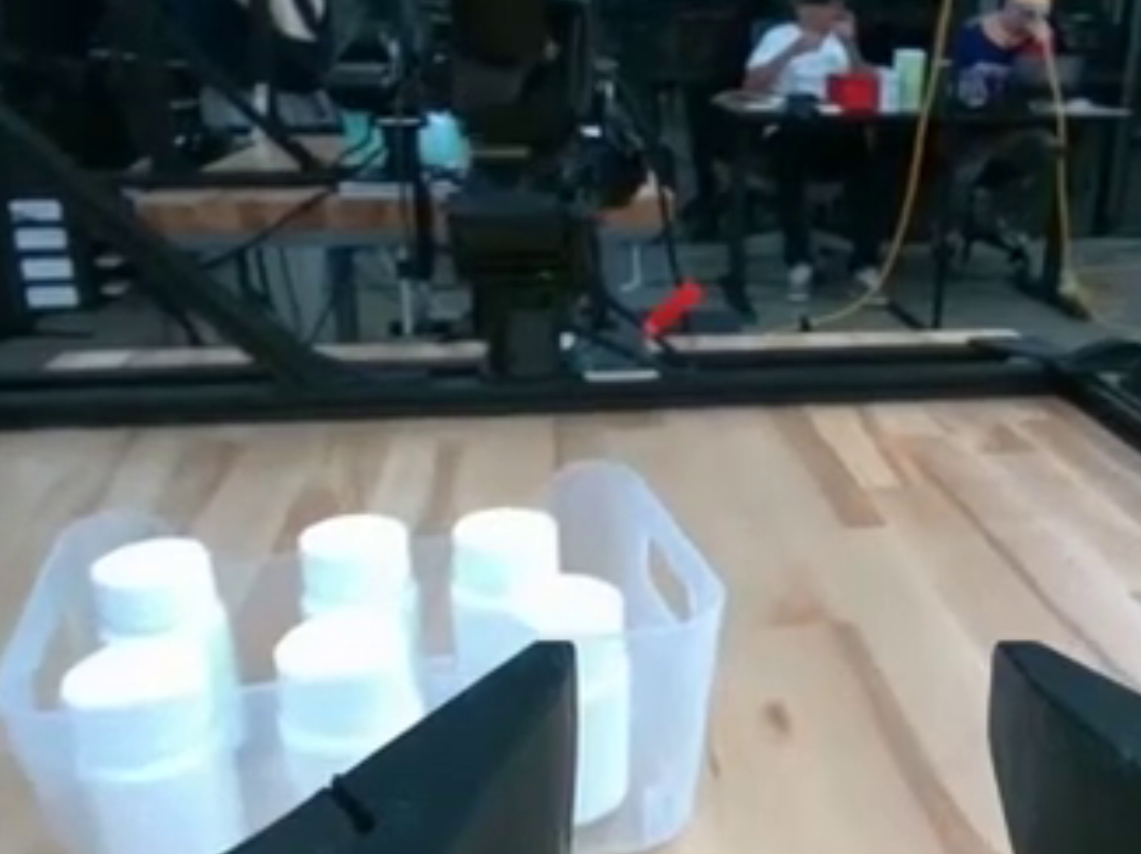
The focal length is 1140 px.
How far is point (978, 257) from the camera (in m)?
5.077
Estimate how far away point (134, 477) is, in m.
0.641
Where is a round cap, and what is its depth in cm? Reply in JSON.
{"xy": [159, 572], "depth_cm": 29.4}
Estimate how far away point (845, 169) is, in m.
4.394
